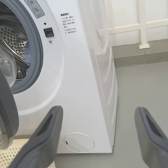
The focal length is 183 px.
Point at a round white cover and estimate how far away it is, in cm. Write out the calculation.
Pixel: (78, 141)
Edges: (64, 137), (93, 147)
Size in pixels = √((93 - 64)² + (147 - 137)²) = 31 px
Physical size ≈ 10.3 cm
Distance from the camera = focal length × physical size / size in pixels = 183 × 10.3 / 31 = 60.8 cm
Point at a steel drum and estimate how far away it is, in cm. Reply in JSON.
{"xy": [11, 37], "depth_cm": 79.9}
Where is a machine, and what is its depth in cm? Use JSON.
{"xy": [86, 22], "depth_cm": 43.6}
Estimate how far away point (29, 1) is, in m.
0.417
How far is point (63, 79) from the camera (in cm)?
49.1
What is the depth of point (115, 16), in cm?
117.4
